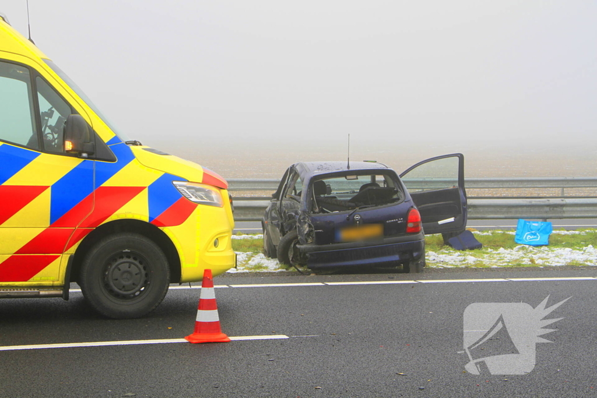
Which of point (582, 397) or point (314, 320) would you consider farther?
point (314, 320)

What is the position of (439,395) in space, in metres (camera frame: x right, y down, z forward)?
(0.89, 1.24, 4.05)

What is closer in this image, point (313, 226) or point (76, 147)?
point (76, 147)

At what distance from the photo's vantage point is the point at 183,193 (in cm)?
585

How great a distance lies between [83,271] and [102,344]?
0.79 metres

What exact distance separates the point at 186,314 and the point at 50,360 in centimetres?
167

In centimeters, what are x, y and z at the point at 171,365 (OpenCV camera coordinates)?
(-91, 119, 460)

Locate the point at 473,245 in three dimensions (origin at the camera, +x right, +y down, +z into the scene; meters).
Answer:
(2.84, 0.75, 10.44)

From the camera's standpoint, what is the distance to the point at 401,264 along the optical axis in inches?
324

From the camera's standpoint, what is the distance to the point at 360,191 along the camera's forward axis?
8469 mm

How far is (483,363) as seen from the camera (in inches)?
185

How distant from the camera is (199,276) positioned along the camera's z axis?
5.89 m

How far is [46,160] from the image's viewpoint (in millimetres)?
5508

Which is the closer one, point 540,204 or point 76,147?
point 76,147

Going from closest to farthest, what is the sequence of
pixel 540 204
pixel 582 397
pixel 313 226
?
pixel 582 397 < pixel 313 226 < pixel 540 204

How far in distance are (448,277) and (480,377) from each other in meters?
3.67

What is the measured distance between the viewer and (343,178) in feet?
27.7

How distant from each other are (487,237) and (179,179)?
23.2 ft

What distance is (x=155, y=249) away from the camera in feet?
18.9

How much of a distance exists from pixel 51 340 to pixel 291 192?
4592 millimetres

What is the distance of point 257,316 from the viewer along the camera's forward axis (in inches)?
239

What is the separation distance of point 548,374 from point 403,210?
3.76 metres

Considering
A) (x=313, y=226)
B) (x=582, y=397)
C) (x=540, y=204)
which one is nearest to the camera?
(x=582, y=397)
